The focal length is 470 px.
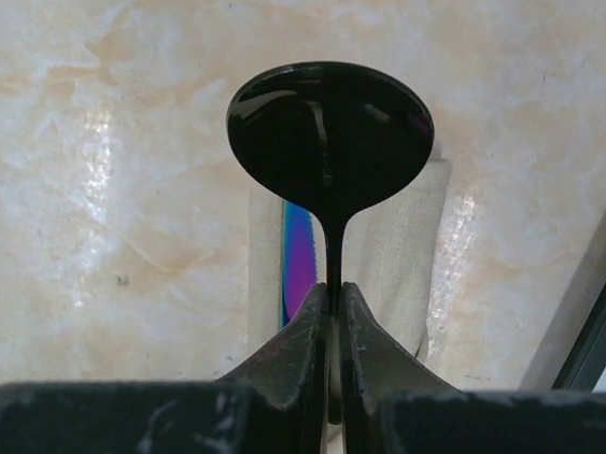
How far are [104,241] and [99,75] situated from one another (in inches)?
3.05

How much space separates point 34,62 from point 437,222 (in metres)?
0.19

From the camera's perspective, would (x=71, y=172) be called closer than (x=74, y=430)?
No

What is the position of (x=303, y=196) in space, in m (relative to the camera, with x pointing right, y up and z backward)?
(0.000, 0.008, -0.128)

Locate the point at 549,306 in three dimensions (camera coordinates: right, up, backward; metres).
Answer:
(0.121, -0.039, -0.217)

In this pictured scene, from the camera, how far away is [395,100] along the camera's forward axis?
112 millimetres

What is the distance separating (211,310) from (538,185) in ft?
0.55

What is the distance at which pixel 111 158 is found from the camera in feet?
0.74

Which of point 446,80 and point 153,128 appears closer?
point 446,80

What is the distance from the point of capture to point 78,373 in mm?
259

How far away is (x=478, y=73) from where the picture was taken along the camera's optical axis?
0.19 m

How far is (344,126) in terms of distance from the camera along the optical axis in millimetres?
116

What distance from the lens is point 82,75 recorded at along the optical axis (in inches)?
8.49

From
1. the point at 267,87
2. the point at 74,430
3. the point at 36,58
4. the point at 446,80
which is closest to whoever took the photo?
the point at 74,430

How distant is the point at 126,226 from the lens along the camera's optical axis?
23.3cm

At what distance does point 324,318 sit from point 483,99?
0.14 m

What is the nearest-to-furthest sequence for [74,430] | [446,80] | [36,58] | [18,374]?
[74,430]
[446,80]
[36,58]
[18,374]

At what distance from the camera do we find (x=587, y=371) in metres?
0.20

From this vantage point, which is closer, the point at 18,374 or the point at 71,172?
the point at 71,172

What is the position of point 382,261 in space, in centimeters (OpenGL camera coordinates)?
(3.9, -1.7, -22.1)

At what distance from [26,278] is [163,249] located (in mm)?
74

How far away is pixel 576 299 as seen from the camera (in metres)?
0.21

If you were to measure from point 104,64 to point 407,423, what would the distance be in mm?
221
